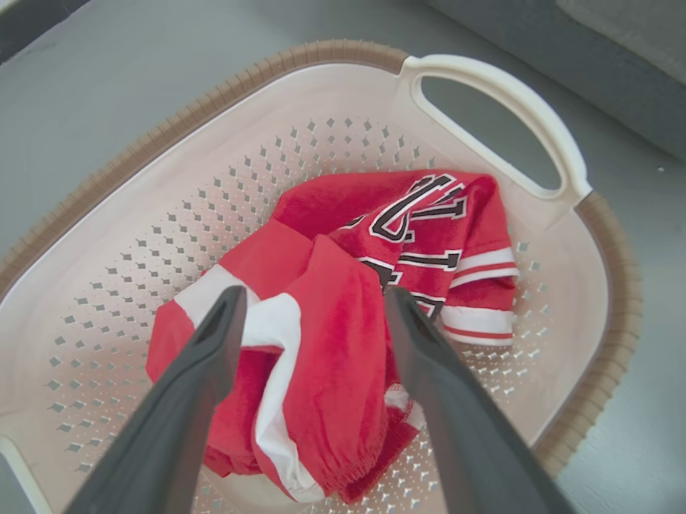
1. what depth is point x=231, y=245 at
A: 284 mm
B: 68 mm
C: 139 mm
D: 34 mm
A
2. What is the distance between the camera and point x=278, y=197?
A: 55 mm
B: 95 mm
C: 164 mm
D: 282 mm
D
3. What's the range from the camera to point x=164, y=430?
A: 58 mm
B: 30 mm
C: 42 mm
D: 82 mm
A
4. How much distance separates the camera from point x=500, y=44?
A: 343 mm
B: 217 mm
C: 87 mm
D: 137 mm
A
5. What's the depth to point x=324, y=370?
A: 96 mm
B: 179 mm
B
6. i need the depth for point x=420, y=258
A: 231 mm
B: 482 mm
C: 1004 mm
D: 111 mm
A
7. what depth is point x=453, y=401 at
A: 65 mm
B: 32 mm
A
